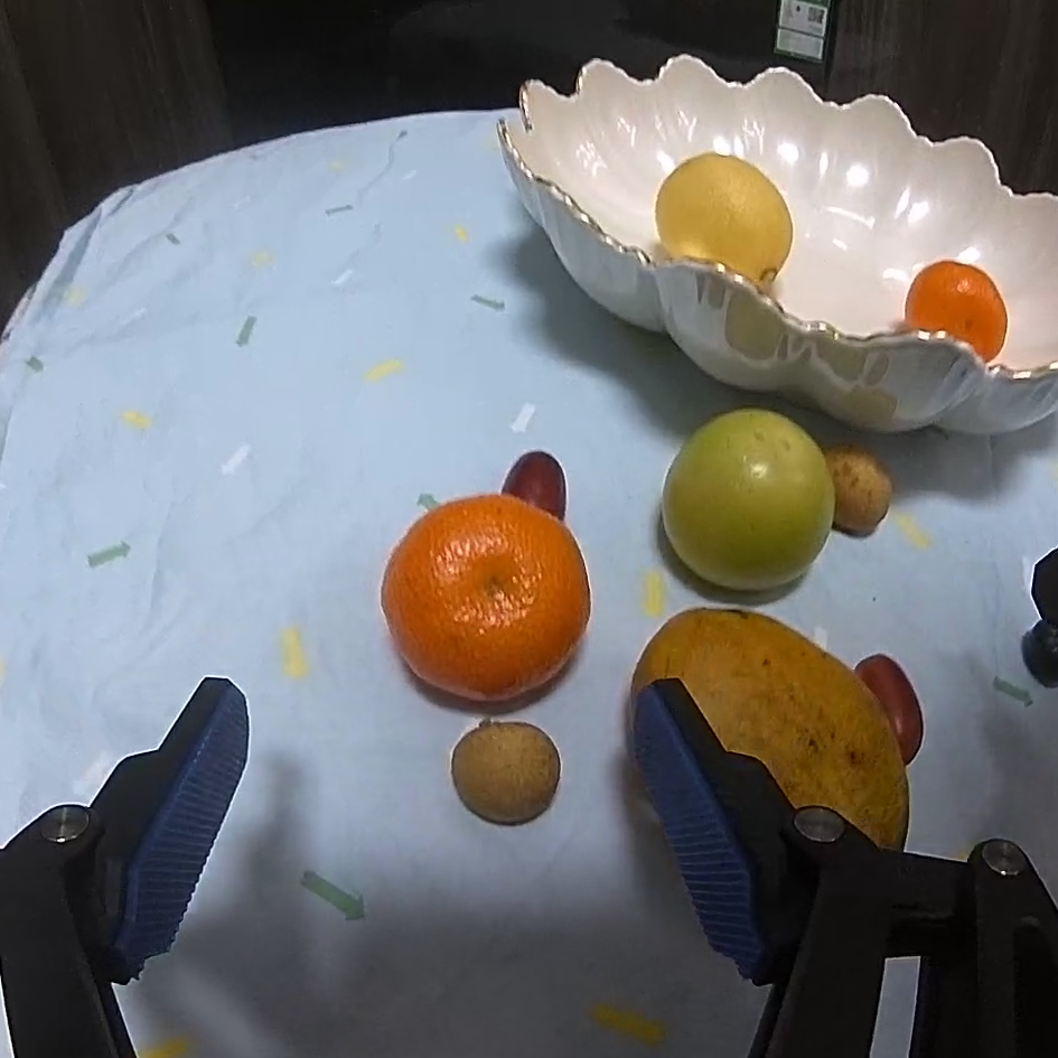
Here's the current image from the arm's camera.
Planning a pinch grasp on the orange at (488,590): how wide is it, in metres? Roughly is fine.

0.04 metres

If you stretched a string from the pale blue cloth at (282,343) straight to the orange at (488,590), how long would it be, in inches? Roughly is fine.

6 inches

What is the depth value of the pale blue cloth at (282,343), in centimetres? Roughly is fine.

25 centimetres

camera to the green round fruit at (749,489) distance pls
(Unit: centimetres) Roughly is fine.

15 centimetres

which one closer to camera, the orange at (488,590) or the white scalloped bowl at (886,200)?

the orange

